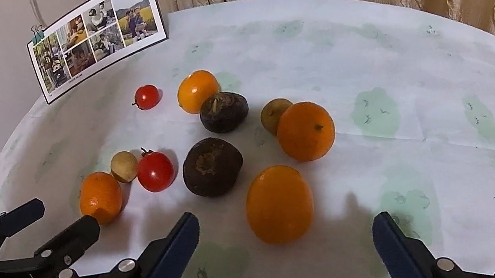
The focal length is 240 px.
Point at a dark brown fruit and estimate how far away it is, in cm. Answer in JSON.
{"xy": [213, 163], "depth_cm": 15.1}
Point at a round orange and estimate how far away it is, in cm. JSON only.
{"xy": [305, 127], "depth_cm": 15.2}
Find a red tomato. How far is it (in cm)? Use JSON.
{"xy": [156, 172], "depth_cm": 15.3}
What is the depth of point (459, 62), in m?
0.256
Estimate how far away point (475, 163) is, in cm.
15.4
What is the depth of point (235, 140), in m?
0.192
